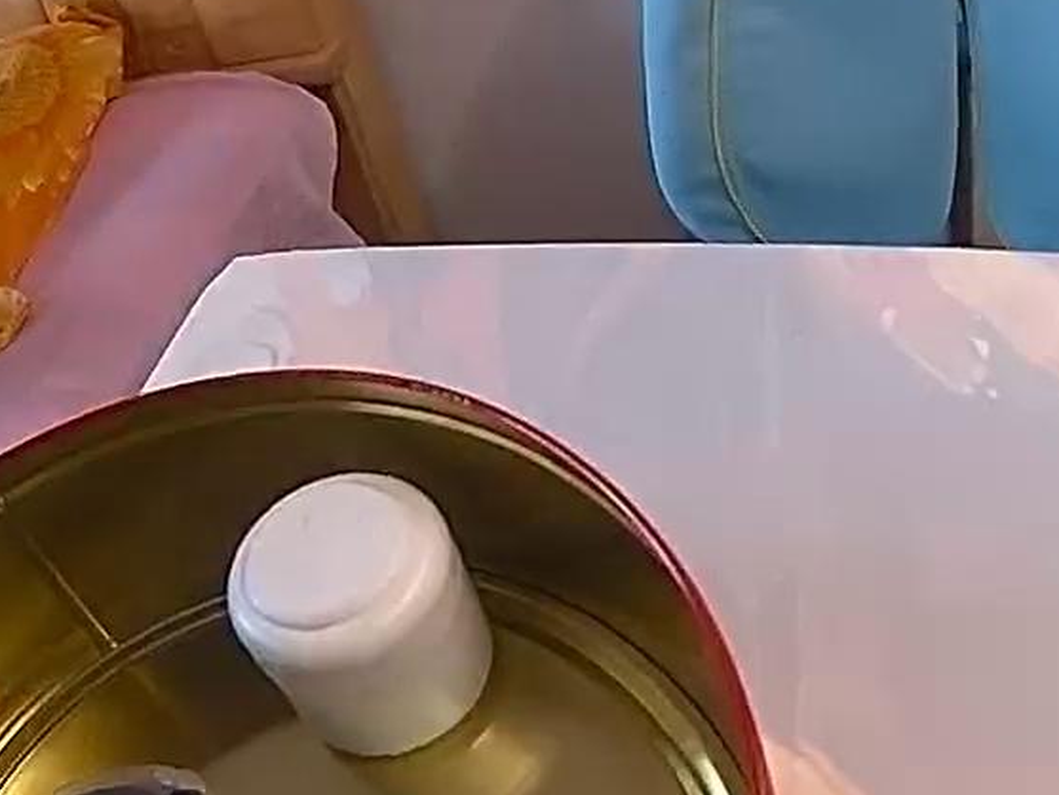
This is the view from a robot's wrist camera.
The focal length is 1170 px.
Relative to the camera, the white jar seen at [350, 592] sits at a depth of 26.4 cm.
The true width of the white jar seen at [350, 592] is 5.5 cm.
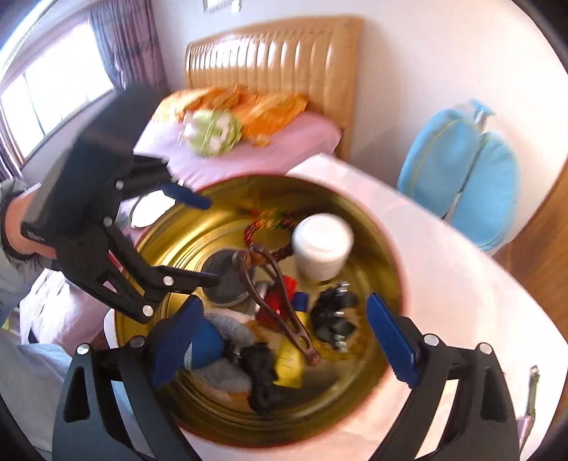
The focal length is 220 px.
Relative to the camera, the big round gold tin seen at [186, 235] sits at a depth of 26.4 cm.
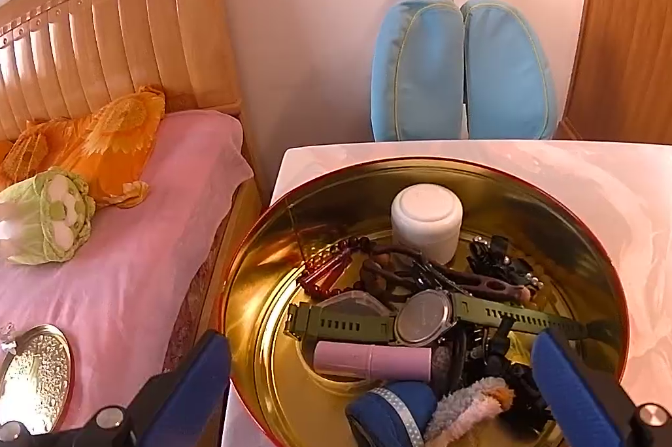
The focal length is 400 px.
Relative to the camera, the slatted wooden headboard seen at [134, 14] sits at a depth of 87.1 cm.
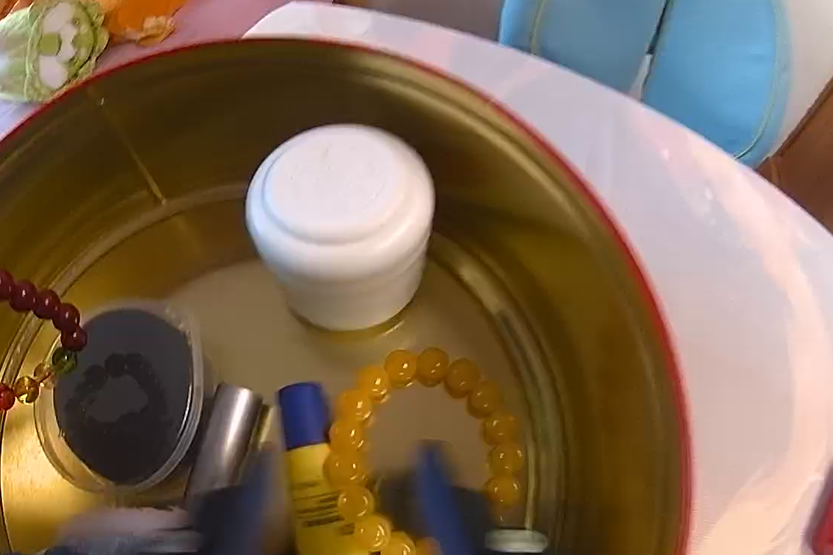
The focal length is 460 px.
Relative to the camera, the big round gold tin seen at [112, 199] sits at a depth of 19.0 cm.
